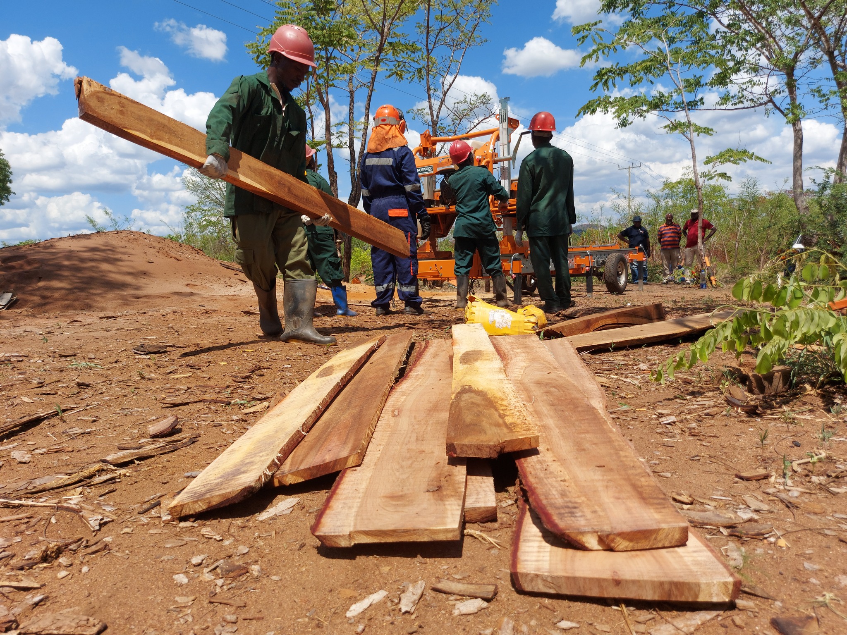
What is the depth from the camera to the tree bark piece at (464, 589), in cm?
136.6
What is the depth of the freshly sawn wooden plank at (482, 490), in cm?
164.0
